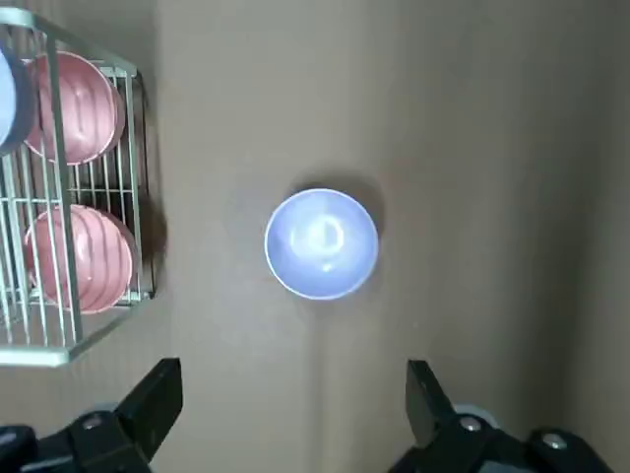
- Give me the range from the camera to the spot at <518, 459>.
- 90 millimetres
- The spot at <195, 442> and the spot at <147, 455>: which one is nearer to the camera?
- The spot at <147, 455>
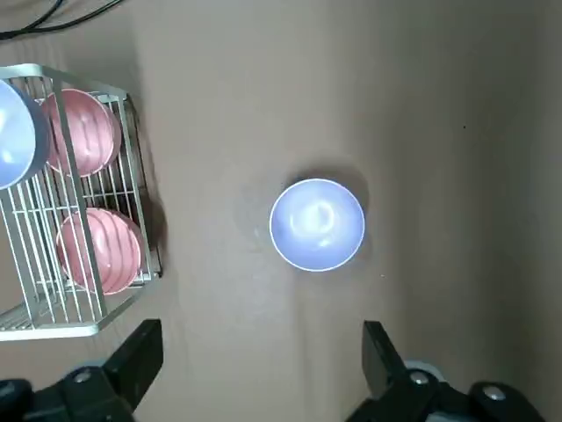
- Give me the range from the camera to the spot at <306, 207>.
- 532 millimetres
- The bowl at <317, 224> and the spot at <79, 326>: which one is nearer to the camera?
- The spot at <79, 326>
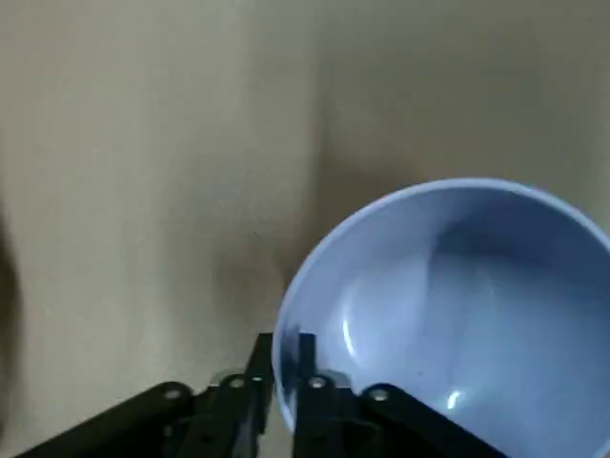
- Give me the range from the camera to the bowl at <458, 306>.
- 173 millimetres
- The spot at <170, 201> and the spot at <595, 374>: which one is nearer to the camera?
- The spot at <595, 374>
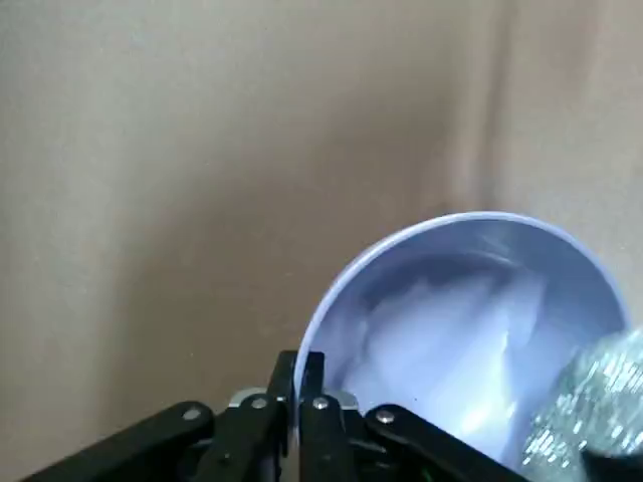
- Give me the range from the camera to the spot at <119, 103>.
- 167 millimetres
